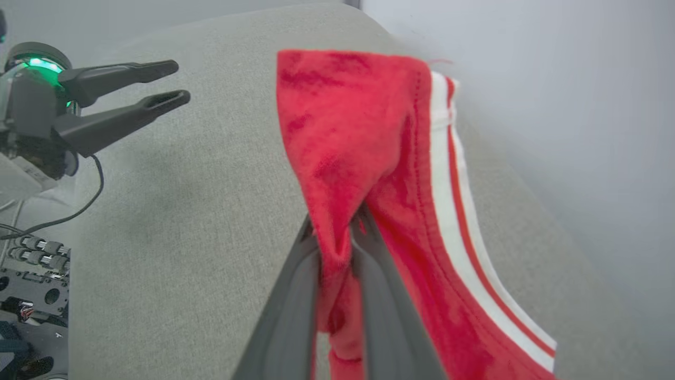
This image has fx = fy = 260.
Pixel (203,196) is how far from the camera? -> 268 millimetres
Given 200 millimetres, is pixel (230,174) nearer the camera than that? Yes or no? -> no
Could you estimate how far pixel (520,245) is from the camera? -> 255 millimetres
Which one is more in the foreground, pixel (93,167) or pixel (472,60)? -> pixel (93,167)
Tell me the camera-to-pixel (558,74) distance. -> 383 millimetres
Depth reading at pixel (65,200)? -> 284 millimetres
